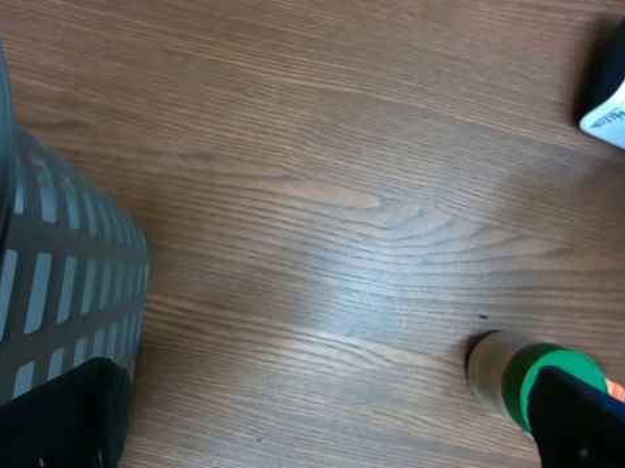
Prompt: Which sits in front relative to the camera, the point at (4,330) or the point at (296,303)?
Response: The point at (4,330).

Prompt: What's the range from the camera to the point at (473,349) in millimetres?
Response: 364 mm.

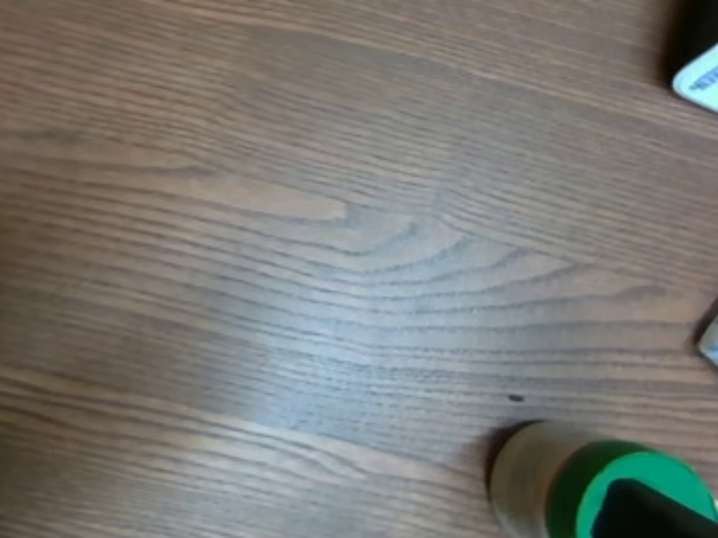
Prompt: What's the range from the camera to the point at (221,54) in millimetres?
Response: 364 mm.

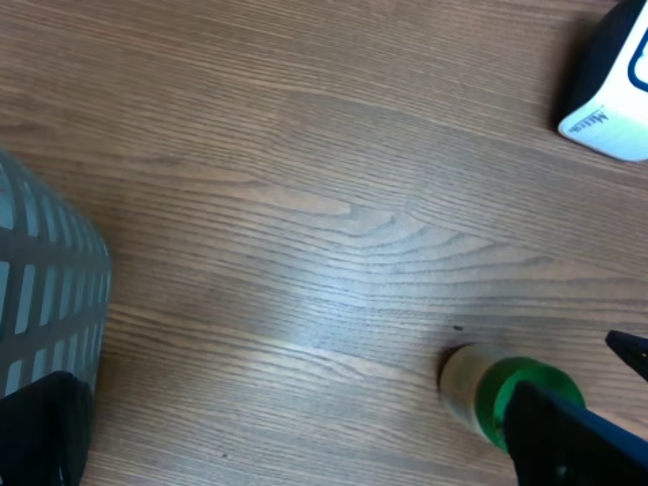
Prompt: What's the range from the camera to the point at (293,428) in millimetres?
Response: 348 mm.

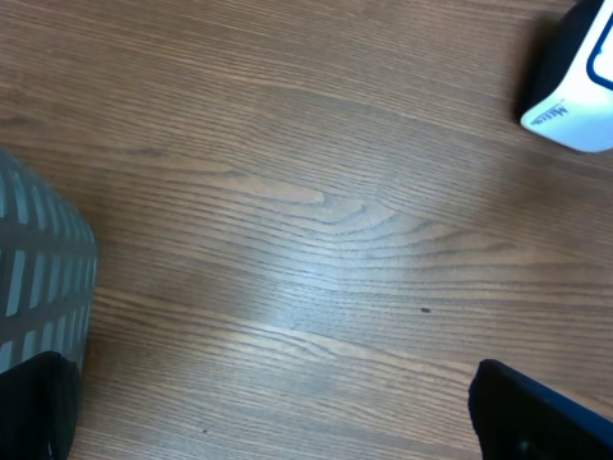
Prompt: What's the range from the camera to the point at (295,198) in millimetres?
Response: 366 mm.

